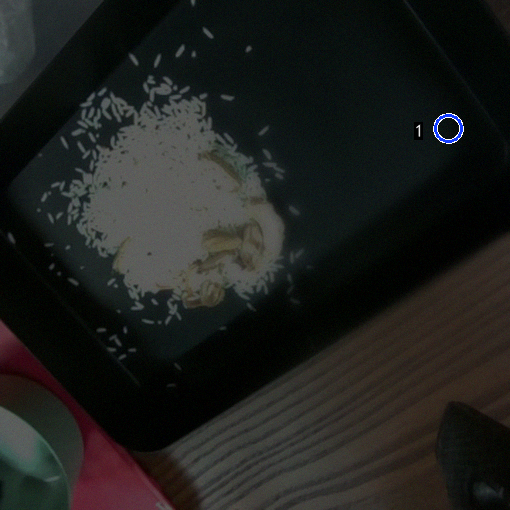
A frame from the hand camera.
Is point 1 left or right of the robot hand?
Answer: right
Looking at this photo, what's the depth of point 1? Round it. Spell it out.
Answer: nine inches
